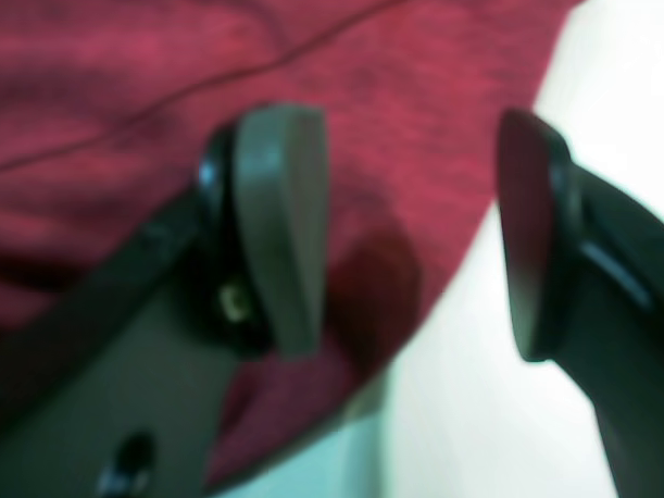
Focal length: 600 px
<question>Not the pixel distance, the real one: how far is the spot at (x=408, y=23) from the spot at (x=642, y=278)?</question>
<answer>Approximately 0.106 m.</answer>
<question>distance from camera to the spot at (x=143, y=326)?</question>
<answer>Approximately 0.074 m.</answer>
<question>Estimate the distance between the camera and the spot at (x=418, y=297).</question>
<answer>Approximately 0.139 m.</answer>
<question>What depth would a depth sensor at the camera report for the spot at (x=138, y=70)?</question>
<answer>Approximately 0.143 m.</answer>
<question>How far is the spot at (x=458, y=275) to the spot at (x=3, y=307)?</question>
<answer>Approximately 0.097 m.</answer>
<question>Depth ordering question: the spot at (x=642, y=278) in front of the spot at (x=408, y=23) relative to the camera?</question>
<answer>Yes.</answer>
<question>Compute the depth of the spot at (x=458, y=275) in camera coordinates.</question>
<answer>Approximately 0.142 m.</answer>
